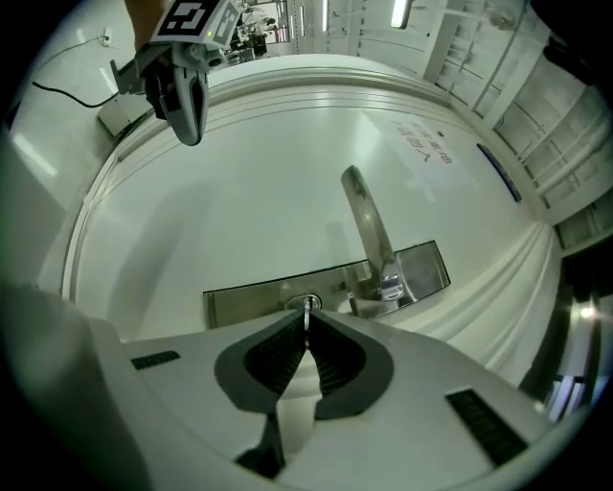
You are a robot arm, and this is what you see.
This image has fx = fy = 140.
Operator: Estimate how far the lock plate at (251, 296) lies from the surface at (303, 166) in the physical scene. I need it in metres.
Robot: 0.221 metres
Operator: Looking at this photo, is the surface at (363, 250) farther from the camera than the lock plate at (251, 296)? Yes or no?
Robot: Yes
Operator: Can you see whether the surface at (202, 267) or the surface at (421, 141) is farther from the camera?
Robot: The surface at (421, 141)
